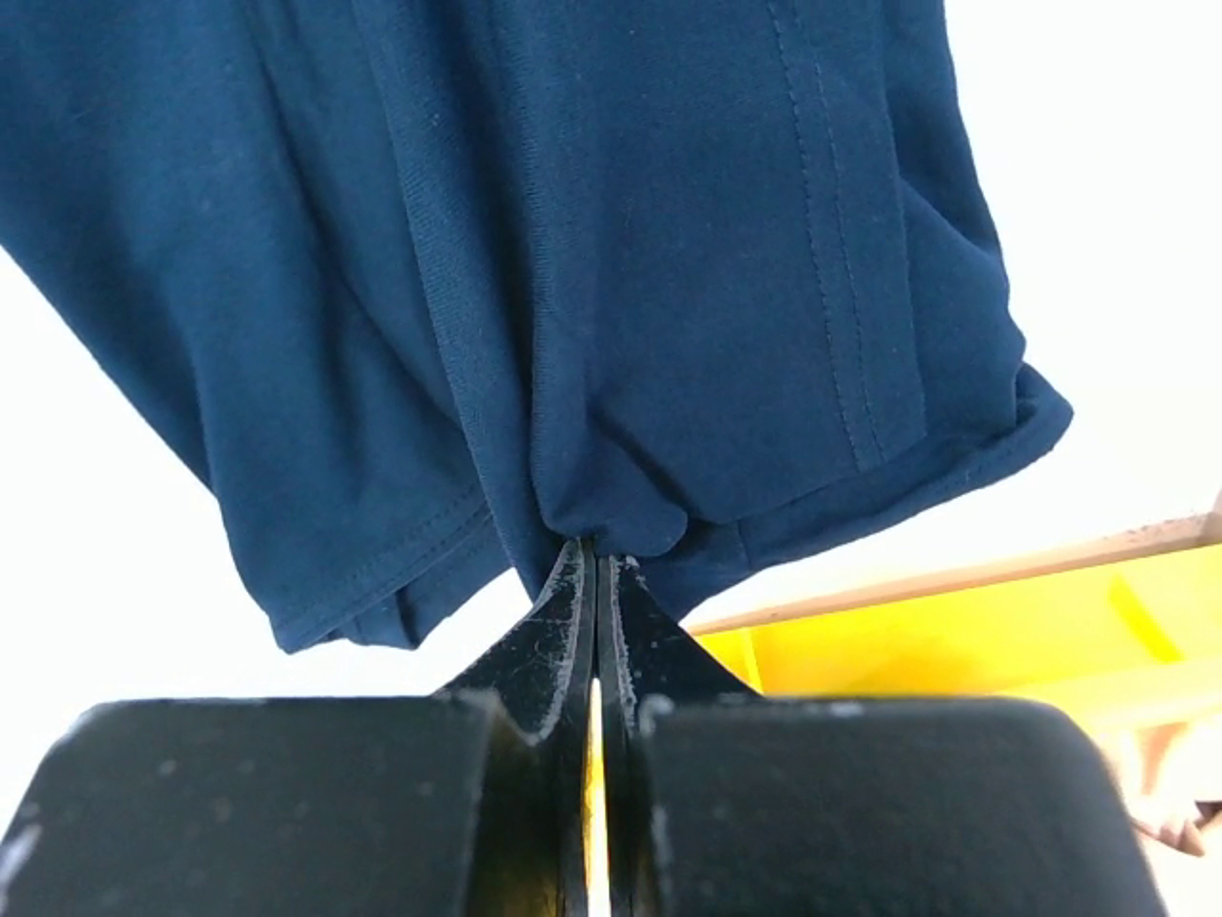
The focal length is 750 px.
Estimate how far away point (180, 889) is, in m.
0.030
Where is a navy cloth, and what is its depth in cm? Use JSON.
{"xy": [468, 285], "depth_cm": 14.6}
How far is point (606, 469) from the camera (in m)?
0.171
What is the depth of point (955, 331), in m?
0.171
